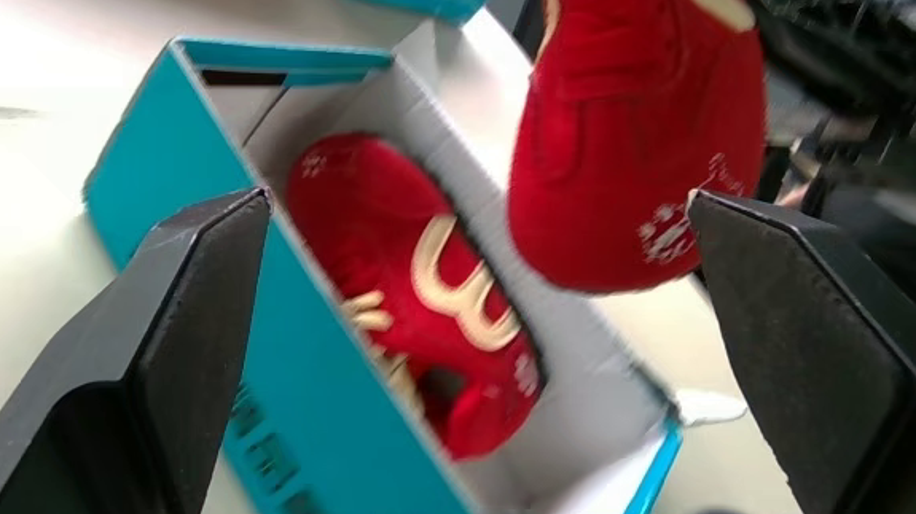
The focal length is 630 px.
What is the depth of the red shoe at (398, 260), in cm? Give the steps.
Physical size: about 15.4 cm
Edge pixels: (325, 139), (507, 438)
Size in pixels = sqrt((507 - 325)^2 + (438 - 139)^2) = 350 px
Distance from the camera = focal length * physical size / size in pixels = 630 * 15.4 / 350 = 27.7 cm
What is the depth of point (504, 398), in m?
0.258
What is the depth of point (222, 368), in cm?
8.1
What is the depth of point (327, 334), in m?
0.176
